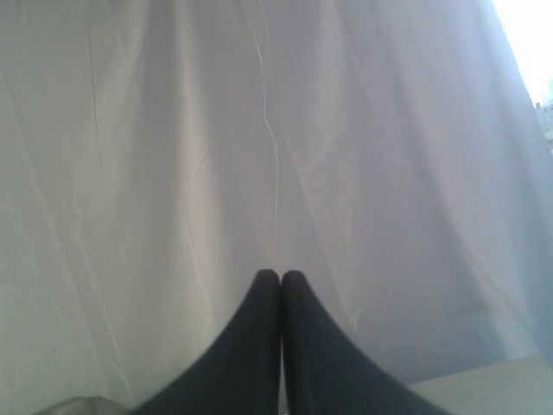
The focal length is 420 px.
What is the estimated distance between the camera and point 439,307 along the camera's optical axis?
0.783 m

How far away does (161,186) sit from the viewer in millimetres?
830

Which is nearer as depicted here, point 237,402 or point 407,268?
point 237,402

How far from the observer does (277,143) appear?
80.7 centimetres

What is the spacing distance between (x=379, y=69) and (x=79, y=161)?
60.5 centimetres

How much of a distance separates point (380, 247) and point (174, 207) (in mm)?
398

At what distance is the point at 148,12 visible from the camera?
2.739 ft

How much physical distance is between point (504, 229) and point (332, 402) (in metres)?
0.814

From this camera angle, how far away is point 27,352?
85.9 cm

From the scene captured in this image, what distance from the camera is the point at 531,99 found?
29.78 inches

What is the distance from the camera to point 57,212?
2.774 feet

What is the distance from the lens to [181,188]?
82.4cm

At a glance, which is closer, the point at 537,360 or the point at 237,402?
the point at 237,402

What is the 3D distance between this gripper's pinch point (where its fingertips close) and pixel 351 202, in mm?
688

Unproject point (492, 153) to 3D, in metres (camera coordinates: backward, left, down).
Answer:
(-0.772, -0.389, -0.064)

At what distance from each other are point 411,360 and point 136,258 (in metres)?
0.553

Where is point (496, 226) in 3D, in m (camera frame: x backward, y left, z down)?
(-0.770, -0.396, 0.067)

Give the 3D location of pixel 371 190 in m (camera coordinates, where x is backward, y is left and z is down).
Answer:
(-0.792, -0.178, 0.003)

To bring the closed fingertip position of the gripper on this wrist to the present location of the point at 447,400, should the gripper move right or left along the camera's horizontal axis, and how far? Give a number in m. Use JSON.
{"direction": "right", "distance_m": 0.253}

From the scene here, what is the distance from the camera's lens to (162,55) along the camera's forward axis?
2.732 ft

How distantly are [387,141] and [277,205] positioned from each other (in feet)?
0.776

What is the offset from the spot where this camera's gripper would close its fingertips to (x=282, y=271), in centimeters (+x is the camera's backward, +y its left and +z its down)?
(-68.1, -1.2, 12.3)

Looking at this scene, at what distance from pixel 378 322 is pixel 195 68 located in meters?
0.592

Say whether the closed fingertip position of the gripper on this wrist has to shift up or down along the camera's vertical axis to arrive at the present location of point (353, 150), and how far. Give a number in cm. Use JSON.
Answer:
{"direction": "up", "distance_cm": 10.5}
